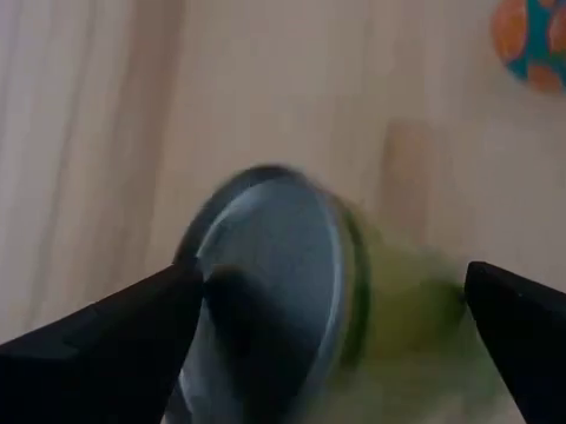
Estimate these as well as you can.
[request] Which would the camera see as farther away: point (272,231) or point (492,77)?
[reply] point (492,77)
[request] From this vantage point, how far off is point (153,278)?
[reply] 91 millimetres
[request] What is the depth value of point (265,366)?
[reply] 95 millimetres
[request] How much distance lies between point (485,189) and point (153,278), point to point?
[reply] 157 millimetres
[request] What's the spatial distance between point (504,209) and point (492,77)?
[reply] 67 millimetres
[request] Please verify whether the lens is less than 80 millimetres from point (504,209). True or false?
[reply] false
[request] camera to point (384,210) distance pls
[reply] 181 millimetres
